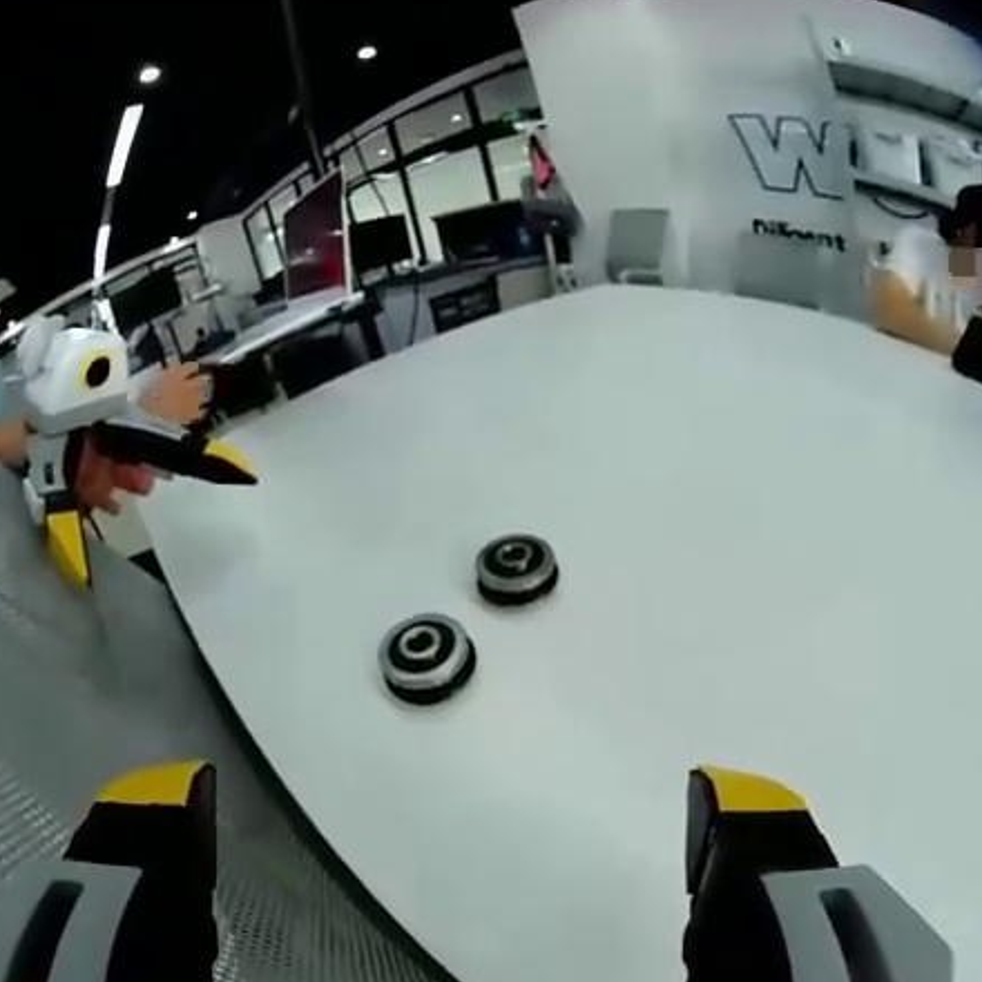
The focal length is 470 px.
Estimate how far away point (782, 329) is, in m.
0.606
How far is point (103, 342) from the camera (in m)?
0.231
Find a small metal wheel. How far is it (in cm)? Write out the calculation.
Position in the image: (427, 650)
Edges: (384, 679), (466, 638)
Apparent span = √((466 − 384)² + (679 − 638)²) = 92 px
True span ≈ 4.1 cm
Depth = focal length × true span / apparent span = 470 × 4.1 / 92 = 20.9 cm
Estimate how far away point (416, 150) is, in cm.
310.2
